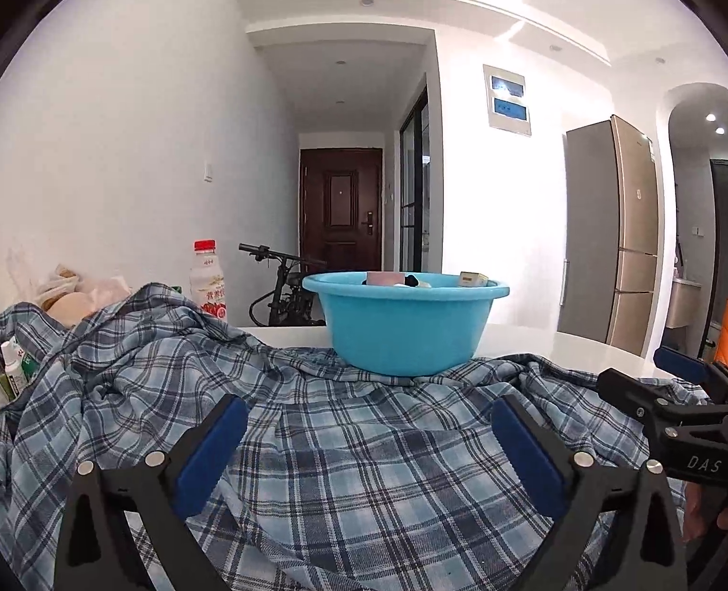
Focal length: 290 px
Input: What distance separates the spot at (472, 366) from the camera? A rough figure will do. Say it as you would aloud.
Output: thirty-three centimetres
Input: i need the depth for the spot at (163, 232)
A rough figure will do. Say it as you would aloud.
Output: ninety-two centimetres
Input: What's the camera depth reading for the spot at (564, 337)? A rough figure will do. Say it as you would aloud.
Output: fifty-two centimetres
